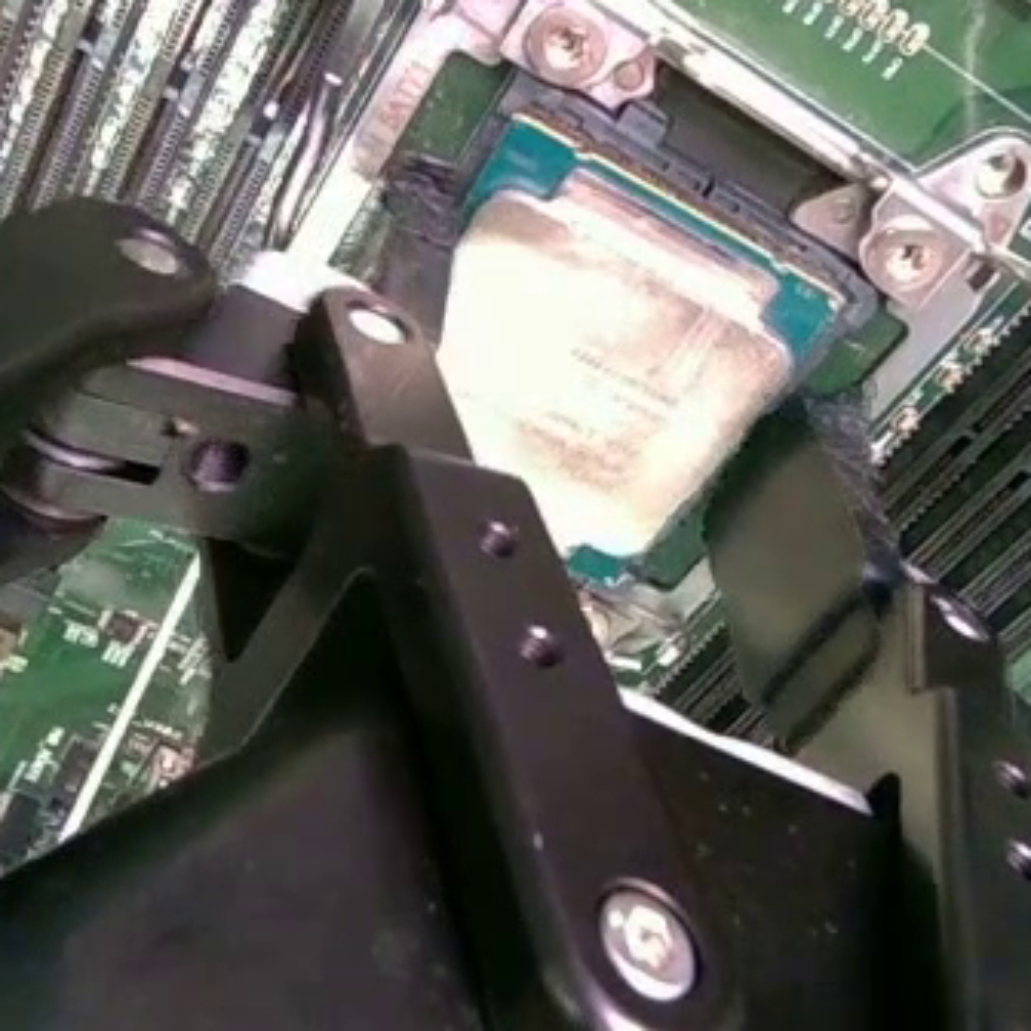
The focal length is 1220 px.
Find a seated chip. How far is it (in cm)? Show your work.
Position in the image: (624, 332)
Endpoints: (456, 266), (737, 441)
Size in the image = √((737 - 456)² + (441 - 266)²) = 331 px
Actual size ≈ 4.1 cm
Depth = focal length · actual size / size in the image = 1220 · 4.1 / 331 = 15.1 cm
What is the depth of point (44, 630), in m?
0.190
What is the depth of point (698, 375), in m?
0.147
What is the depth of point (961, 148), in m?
0.138
